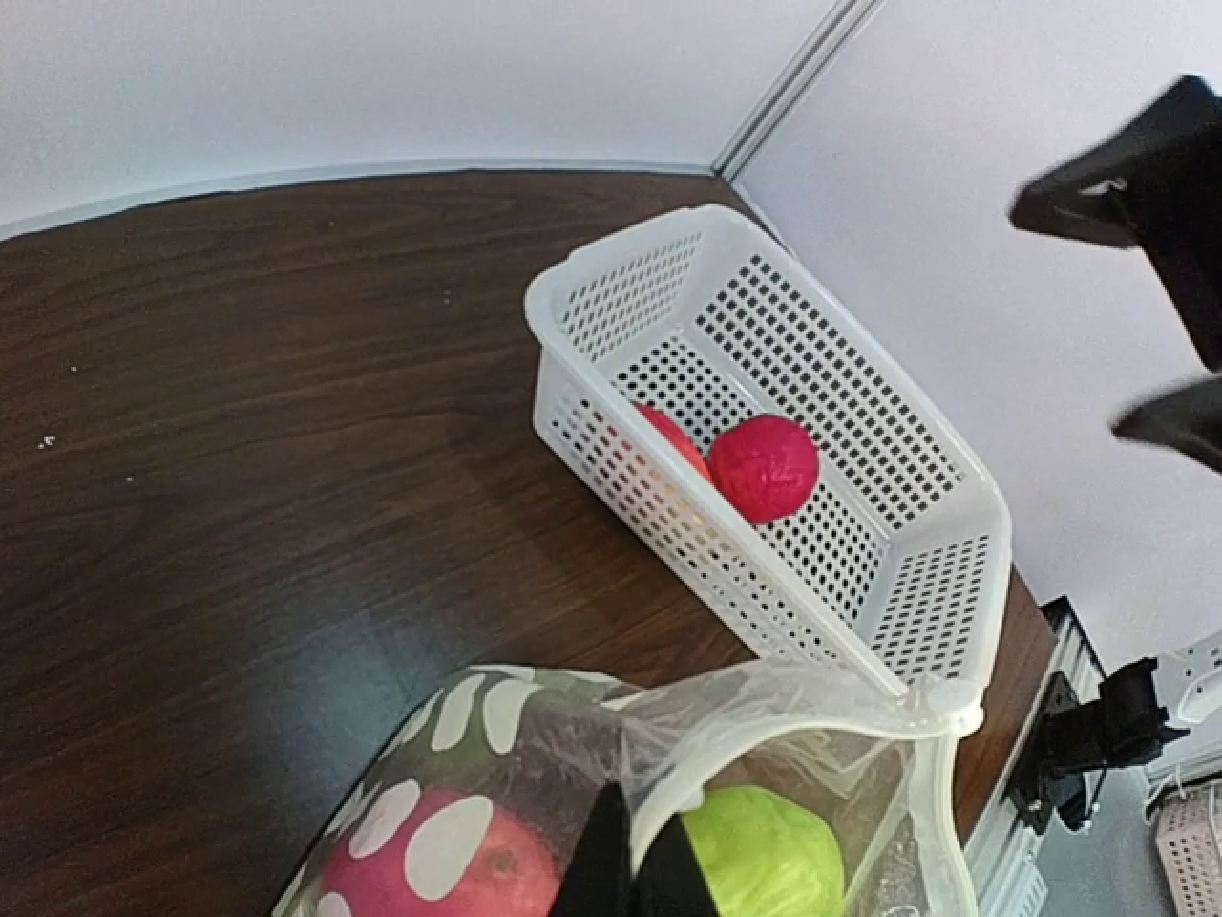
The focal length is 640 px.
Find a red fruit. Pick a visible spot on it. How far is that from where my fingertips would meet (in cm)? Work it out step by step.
Where the fingertips would meet: at (633, 811), depth: about 9.3 cm
Red fruit: at (766, 463), depth: about 39.1 cm
Forward = object depth - fingertip depth = 39.1 - 9.3 = 29.8 cm
Right of the fingertips: about 8.5 cm
Down from the fingertips: about -6.2 cm
Total distance = sqrt(forward^2 + right^2 + down^2) = sqrt(29.8^2 + 8.5^2 + (-6.2)^2) = 31.6 cm
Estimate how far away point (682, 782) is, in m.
0.09
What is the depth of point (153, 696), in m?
0.22
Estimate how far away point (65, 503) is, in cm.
23.5
